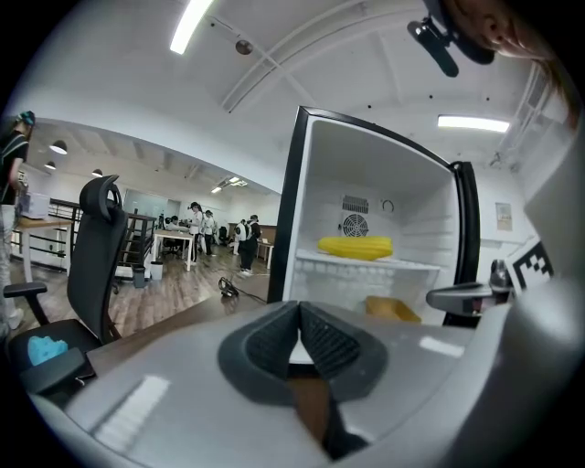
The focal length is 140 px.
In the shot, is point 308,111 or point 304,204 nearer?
point 308,111

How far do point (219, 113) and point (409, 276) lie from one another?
3.571 metres

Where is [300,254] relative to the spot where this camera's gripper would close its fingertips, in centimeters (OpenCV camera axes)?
(0.2, -1.7, 11.5)

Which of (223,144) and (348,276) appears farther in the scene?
(223,144)

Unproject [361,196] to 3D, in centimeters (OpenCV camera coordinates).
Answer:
(21.7, -12.0, 41.2)

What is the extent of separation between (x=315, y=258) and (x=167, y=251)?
426.3 centimetres

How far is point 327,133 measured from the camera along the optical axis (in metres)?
0.222

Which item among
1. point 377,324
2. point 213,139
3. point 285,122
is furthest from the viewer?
point 285,122

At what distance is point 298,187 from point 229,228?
516.1cm

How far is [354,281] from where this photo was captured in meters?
0.397

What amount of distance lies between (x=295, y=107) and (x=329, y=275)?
3.127 meters

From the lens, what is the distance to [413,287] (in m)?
0.307

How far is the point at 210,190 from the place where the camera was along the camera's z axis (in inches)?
170.11

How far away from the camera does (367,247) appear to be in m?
0.248

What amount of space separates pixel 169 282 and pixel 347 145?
2783 millimetres

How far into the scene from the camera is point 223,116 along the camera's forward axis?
2.115 m

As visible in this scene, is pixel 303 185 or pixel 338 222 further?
pixel 338 222

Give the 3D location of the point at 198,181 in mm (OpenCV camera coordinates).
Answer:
(-3282, -1771, 4010)

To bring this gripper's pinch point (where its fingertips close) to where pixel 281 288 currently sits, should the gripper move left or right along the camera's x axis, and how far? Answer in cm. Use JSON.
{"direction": "left", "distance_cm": 2.7}

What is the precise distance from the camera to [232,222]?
15.083ft

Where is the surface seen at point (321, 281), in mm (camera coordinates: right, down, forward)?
(80, 144, 394)

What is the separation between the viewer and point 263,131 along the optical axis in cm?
285.2

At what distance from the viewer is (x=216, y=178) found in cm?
418.9

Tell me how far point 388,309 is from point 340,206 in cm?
32.4

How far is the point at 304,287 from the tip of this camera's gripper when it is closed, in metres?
0.302

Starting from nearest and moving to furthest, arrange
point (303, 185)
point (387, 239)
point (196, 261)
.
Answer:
1. point (303, 185)
2. point (387, 239)
3. point (196, 261)

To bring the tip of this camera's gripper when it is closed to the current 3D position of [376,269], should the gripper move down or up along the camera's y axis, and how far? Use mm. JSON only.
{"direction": "down", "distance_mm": 65}
